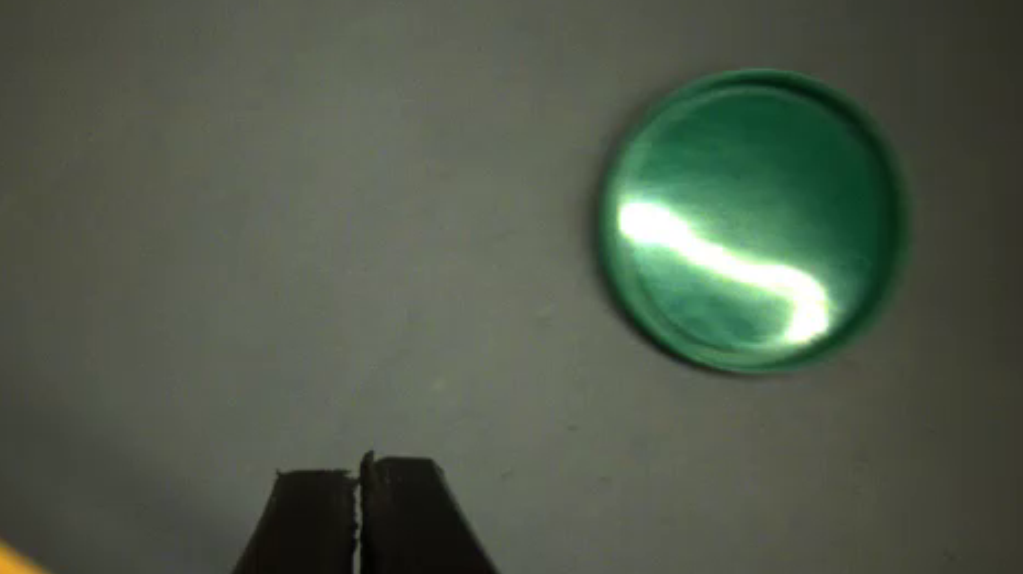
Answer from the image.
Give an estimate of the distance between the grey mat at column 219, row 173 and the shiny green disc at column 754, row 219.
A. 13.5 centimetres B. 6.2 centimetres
A
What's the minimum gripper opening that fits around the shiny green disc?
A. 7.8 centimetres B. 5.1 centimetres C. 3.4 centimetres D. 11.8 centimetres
A
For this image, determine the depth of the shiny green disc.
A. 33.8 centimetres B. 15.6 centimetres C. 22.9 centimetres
A
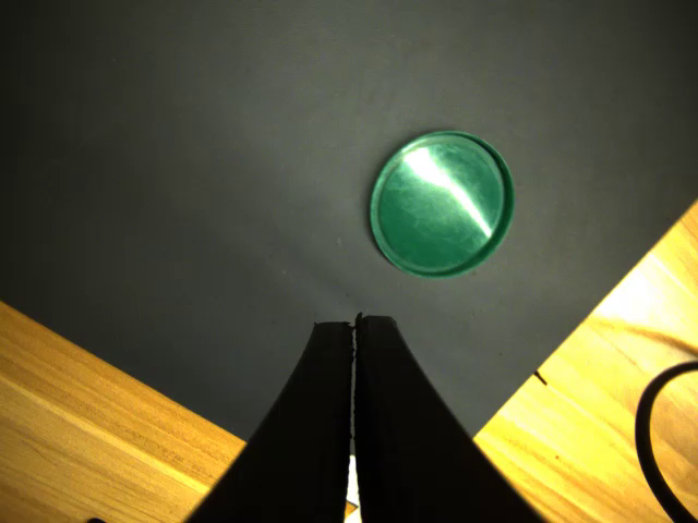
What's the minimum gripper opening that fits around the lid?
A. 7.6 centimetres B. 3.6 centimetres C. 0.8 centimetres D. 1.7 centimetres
A
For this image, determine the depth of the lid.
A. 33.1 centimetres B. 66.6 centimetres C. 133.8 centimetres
A
